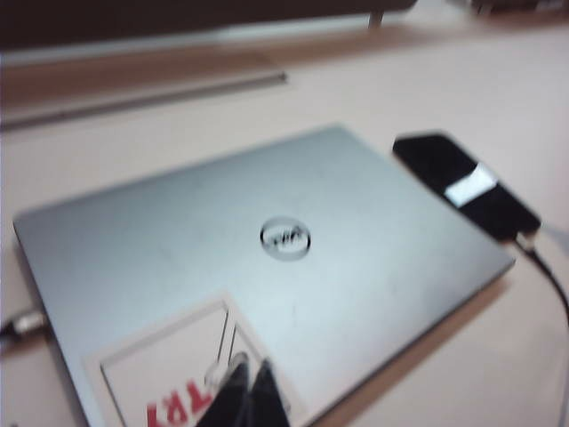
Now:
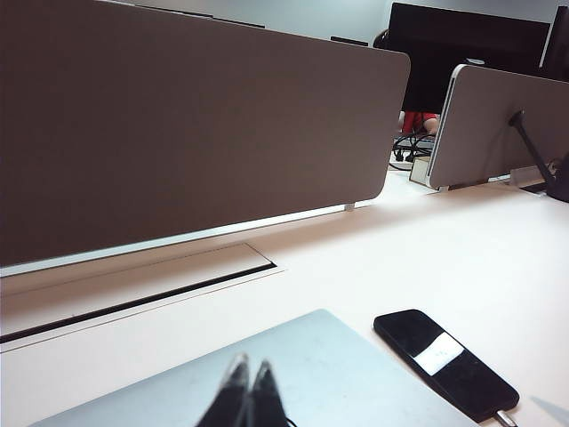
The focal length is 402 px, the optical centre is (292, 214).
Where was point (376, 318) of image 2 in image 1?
[398, 137]
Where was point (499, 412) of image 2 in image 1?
[519, 233]
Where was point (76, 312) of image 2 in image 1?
[65, 108]
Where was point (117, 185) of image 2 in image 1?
out of view
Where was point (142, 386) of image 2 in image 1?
[139, 184]
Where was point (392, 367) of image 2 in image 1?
[411, 185]
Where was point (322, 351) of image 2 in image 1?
[336, 165]
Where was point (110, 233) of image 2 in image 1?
[93, 24]
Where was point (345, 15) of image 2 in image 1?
out of view
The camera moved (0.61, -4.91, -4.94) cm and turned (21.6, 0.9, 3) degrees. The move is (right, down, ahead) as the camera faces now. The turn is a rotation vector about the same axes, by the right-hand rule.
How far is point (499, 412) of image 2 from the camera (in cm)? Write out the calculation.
Match in image 1: (519, 233)
Lens distortion: small
With the camera's turn undone = (519, 233) rotated by (-21.6, -0.9, -3) degrees = (535, 381)
Parallax in x = 535 - 499 = 36 px
Pixels from centre = 535 - 292 = 243 px
Depth = (focal length * move right - pixels from centre * move ahead) / parallax = (402 * 0.61 - 243 * (-4.94)) / 36 = (245.22 - (-1200.42)) / 36 = 1445.64 / 36 = 40.2 cm
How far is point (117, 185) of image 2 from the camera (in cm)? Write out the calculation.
Match in image 1: out of view, so can't triangulate
Depth by eye ≈ 55.8 cm
